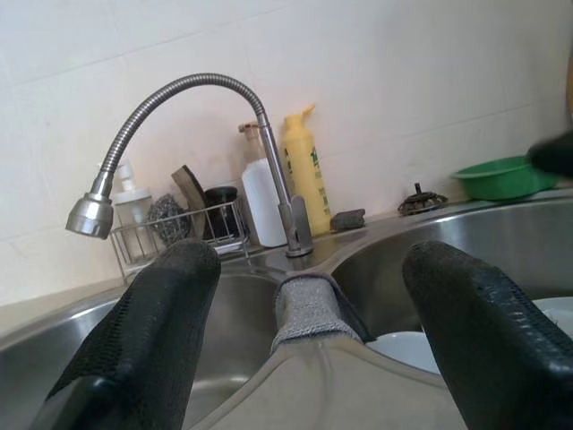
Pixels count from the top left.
How far do you reckon the spot at pixel (299, 187) is from the spot at pixel (18, 96) (centimeters)? Reply in plain English.
That's roughly 48.1 cm.

Give an estimate of the distance between the spot at pixel (414, 140) and the spot at pixel (415, 392). I need it in centimeters. Reply in plain English.
Straight line: 47.7 cm.

how far is it the spot at pixel (364, 231) to the spot at pixel (161, 282)
I need it in centimeters. Reply in plain English.
Just about 48.4 cm.

At what distance from the camera does the spot at pixel (161, 282) appear (centimeters)? Reply in plain English.
The depth is 7.3 cm.

How far back from the spot at pixel (415, 392) is the spot at pixel (299, 187) along the optical axis (centimeters)? Reply in plain English.
38.1 cm.

